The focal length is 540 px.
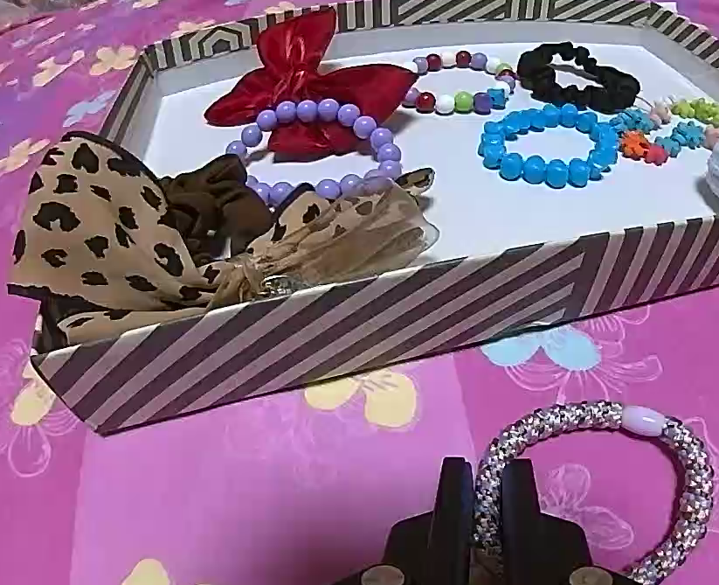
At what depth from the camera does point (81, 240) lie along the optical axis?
0.410 ft

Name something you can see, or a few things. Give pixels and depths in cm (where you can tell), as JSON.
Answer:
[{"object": "woven bracelet", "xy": [664, 450]}, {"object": "pink floral cloth", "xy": [280, 495], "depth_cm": 12.9}, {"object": "smooth blue bracelet", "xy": [545, 149]}]

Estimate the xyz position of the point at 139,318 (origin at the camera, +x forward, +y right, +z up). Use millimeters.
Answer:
(130, -57, -6)

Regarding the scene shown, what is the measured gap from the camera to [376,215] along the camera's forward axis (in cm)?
17.2

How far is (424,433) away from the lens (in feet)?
0.45

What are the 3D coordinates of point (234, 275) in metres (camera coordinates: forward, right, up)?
(0.153, -0.036, 0.005)

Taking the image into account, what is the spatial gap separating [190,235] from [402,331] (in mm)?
81

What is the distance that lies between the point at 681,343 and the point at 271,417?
12.7 centimetres

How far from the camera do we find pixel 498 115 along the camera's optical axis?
24.5 centimetres

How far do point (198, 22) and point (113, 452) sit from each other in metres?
0.40

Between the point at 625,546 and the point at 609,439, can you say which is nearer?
the point at 625,546

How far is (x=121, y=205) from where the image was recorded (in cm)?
13.7

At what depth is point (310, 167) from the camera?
22.3 centimetres

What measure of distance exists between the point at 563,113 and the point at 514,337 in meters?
0.14

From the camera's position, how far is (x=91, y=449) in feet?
0.47

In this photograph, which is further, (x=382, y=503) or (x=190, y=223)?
(x=190, y=223)

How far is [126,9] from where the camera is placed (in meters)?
0.50

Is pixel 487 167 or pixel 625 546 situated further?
pixel 487 167
